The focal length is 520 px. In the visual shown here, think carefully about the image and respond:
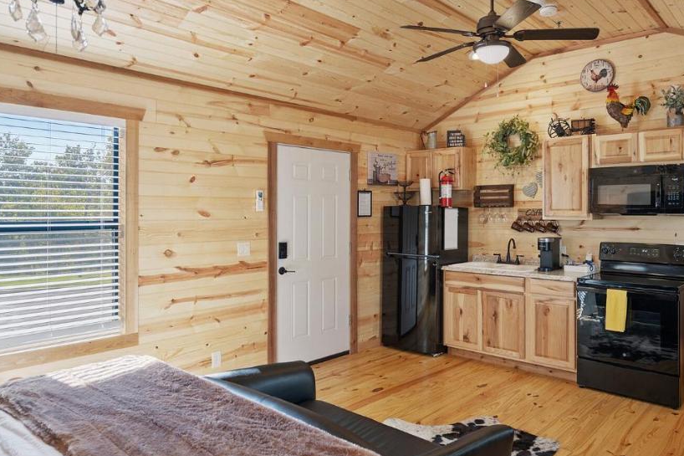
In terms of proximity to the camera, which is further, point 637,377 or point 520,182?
point 520,182

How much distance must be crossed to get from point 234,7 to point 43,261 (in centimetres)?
201

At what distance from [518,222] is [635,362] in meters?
1.73

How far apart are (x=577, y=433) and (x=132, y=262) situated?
3.23 metres

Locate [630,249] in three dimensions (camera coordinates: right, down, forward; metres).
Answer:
(2.43, 0.18, 4.13)

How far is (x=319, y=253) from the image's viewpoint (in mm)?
4965

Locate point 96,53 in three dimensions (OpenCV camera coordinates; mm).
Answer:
(-1560, -1126, 3481)

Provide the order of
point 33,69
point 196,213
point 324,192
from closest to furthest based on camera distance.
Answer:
1. point 33,69
2. point 196,213
3. point 324,192

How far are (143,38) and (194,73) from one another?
1.69ft

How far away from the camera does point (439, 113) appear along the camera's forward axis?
5.56m

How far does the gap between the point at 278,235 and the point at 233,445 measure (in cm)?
314

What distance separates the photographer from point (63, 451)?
1.62m

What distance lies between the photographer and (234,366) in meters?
4.37

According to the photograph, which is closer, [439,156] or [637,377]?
[637,377]

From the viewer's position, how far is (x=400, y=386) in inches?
167

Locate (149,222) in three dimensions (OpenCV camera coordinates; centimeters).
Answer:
(-136, -4, 386)

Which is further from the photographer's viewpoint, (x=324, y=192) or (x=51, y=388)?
(x=324, y=192)

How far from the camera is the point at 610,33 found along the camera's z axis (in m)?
4.18

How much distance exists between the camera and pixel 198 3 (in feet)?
10.7

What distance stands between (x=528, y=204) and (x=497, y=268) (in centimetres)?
76

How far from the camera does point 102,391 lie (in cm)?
210

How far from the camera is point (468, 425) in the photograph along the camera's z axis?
135 inches

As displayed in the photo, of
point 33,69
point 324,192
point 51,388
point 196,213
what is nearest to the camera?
point 51,388
